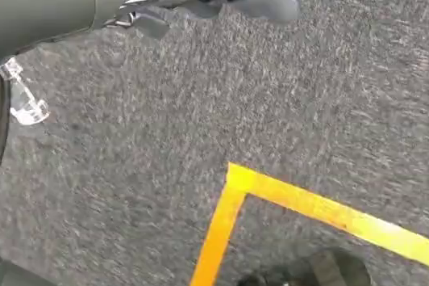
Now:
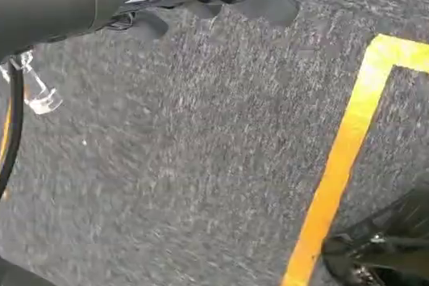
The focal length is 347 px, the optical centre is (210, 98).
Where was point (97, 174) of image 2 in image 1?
[48, 173]
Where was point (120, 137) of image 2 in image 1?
[80, 144]
